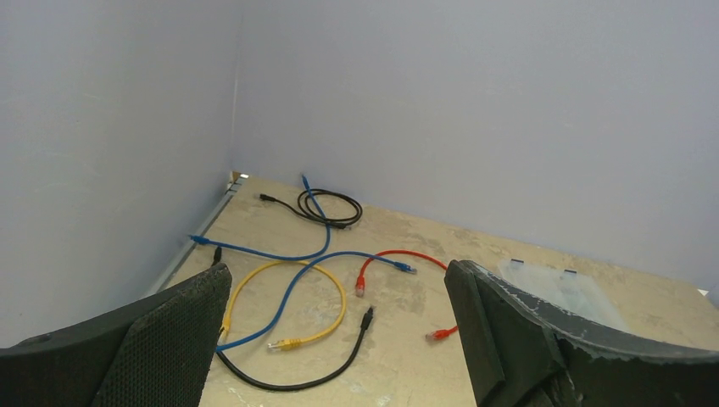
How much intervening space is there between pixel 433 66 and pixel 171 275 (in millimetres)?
571

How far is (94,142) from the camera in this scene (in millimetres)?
368

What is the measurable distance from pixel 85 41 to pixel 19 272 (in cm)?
21.3

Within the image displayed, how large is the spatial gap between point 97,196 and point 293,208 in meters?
0.378

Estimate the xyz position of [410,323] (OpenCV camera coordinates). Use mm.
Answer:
(71, 182, 569)

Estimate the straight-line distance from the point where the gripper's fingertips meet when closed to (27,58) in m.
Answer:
0.315

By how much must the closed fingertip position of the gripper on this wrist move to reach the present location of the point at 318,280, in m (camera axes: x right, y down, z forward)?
(-0.069, 0.096, 0.450)

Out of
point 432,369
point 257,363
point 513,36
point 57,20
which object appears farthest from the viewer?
point 513,36

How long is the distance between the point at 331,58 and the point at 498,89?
32.2 cm

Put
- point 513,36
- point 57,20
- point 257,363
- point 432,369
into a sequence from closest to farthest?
point 57,20, point 257,363, point 432,369, point 513,36

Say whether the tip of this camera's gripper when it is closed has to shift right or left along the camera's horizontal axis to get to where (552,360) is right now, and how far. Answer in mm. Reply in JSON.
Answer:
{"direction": "right", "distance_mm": 44}

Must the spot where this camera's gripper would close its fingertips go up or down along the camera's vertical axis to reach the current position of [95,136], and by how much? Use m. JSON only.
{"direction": "up", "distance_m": 0.095}

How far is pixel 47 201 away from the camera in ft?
1.068

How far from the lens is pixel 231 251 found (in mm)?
605

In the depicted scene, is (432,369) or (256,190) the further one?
(256,190)

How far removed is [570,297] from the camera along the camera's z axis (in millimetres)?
658

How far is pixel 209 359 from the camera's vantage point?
0.116 meters

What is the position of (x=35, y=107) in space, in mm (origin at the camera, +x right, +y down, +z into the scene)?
(-268, -81, 293)

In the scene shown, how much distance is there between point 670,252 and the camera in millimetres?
844

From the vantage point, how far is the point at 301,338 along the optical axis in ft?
1.601

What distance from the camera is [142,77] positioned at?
41.9cm

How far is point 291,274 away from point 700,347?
785mm

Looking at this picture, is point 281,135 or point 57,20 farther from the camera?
point 281,135

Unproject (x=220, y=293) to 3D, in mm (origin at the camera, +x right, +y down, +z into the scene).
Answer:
(-50, 30, 124)

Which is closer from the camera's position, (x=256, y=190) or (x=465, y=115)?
(x=465, y=115)

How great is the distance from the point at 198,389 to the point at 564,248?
917 mm

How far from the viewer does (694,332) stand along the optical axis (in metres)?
0.724
